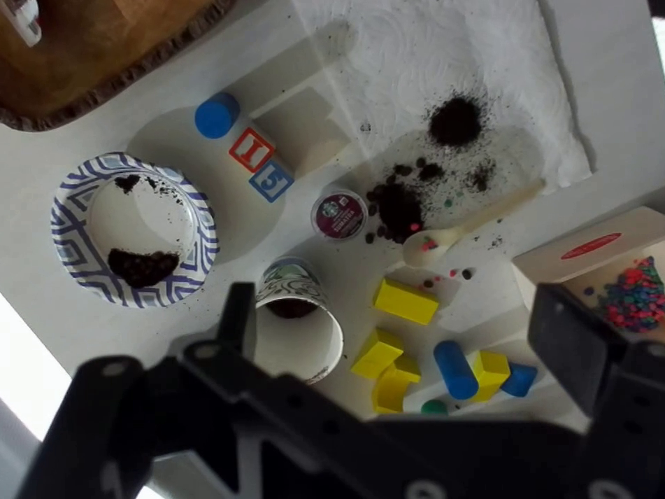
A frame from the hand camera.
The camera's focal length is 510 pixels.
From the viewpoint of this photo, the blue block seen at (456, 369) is 51.3 cm away.
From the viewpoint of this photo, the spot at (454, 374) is 50.7 cm away.
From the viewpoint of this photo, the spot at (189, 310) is 52.0 cm away.
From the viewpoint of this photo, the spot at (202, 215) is 44.3 cm away.
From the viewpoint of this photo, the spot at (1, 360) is 77.9 cm away.
